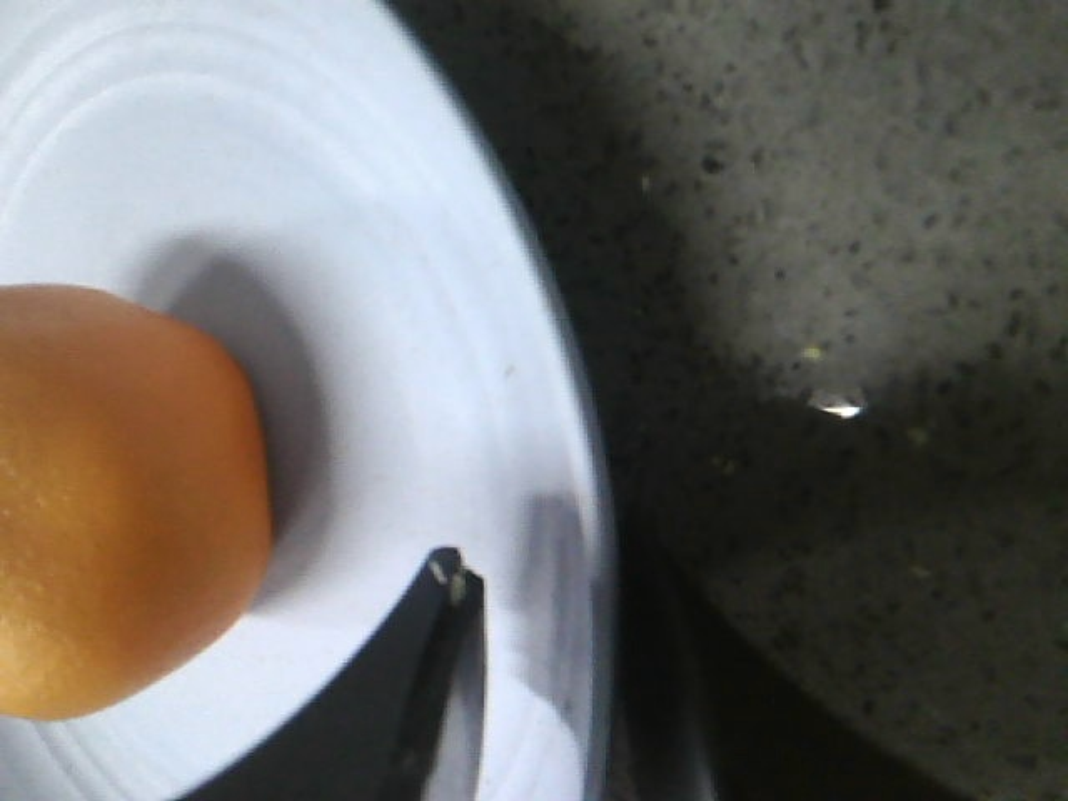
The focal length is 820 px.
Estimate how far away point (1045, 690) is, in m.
0.10
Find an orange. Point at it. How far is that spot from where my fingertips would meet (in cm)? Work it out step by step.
Where the fingertips would meet: pixel (549, 606), depth ≈ 11.7 cm
Orange: pixel (136, 509), depth ≈ 12.2 cm
Ahead = object depth - fingertip depth = 12.2 - 11.7 = 0.5 cm
Right of the fingertips ≈ -6.1 cm
Down from the fingertips ≈ -1.3 cm
Straight-line distance = √(ahead² + right² + down²) = √(0.5² + (-6.1)² + (-1.3)²) = 6.3 cm
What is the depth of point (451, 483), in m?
0.14
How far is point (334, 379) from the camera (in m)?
0.15
